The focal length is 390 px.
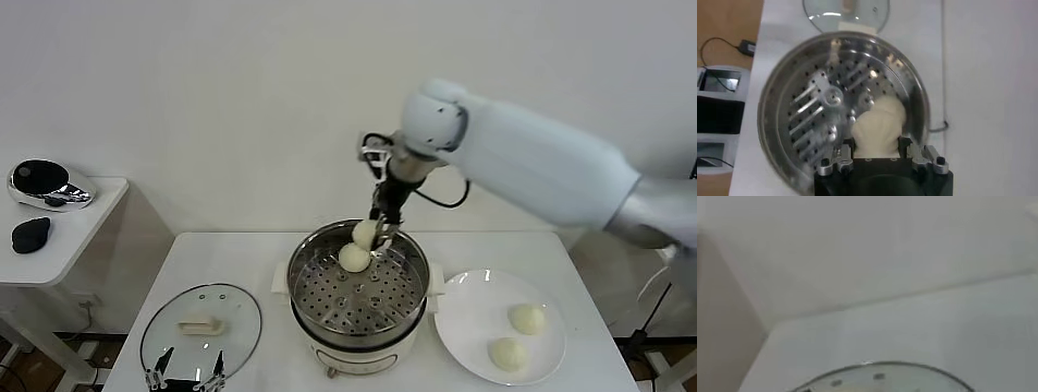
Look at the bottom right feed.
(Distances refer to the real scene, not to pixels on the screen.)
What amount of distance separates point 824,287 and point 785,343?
4.91 inches

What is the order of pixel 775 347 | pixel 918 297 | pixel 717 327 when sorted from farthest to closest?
1. pixel 717 327
2. pixel 918 297
3. pixel 775 347

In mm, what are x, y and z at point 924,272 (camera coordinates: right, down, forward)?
(97, -36, 665)

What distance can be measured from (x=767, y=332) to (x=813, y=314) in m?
0.10

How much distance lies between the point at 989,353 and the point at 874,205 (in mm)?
294

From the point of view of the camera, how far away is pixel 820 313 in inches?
27.75

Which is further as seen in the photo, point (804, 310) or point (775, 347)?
point (804, 310)

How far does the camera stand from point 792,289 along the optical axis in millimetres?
695

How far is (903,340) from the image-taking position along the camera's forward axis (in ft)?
1.83

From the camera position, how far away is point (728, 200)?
0.64 metres

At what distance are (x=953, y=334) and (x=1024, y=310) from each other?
10.9 centimetres

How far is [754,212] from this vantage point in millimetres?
642

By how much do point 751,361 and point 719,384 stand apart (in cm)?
9.6

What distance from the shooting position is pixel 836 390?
1.407 feet

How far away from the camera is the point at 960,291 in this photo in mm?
650

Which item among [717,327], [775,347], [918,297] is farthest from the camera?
[717,327]

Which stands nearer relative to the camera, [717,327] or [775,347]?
[775,347]

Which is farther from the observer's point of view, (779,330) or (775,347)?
(779,330)

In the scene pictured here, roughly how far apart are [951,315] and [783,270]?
298 mm

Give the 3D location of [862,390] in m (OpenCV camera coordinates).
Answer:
(-0.005, 0.099, 0.400)

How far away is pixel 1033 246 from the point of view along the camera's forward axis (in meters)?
0.63

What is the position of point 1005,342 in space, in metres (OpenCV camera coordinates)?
(0.175, 0.062, 0.492)

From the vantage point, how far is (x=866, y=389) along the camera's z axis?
0.40 meters
